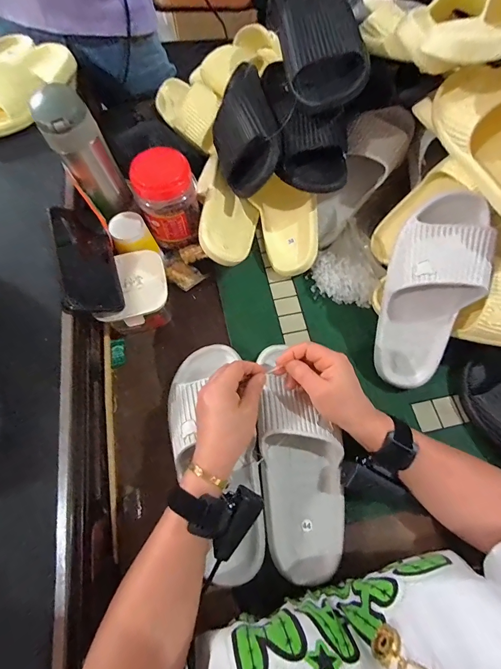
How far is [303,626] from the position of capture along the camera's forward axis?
0.840 ft

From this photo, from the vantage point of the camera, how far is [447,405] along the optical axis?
46.9cm

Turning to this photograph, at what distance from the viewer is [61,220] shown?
469 mm

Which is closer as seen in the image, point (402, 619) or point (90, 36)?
point (402, 619)

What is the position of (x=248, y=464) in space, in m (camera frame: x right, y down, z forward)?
(-0.003, 0.164, 0.423)

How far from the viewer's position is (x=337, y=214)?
0.56m

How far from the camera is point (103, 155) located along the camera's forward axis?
47.5 centimetres

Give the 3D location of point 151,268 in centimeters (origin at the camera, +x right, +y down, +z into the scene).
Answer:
(-14.6, -9.8, 49.6)

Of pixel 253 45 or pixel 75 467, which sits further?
pixel 253 45

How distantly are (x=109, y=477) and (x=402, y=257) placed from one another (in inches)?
19.18

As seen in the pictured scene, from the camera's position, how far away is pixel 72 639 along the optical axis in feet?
1.02

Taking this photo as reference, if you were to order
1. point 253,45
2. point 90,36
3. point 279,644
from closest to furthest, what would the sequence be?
point 279,644
point 90,36
point 253,45

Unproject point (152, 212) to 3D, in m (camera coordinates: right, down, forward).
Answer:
(-0.150, -0.187, 0.512)

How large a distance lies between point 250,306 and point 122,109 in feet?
1.67

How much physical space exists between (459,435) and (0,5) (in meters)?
1.06

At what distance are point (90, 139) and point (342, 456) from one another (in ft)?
1.74

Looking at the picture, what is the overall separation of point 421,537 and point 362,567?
0.269 ft

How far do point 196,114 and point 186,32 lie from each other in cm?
158.3

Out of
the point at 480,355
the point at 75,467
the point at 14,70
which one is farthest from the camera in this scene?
the point at 14,70

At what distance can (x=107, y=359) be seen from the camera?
50.5 centimetres

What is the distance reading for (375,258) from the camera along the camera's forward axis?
0.56m

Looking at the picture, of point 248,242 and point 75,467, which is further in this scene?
point 248,242

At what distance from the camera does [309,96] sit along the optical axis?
460 mm
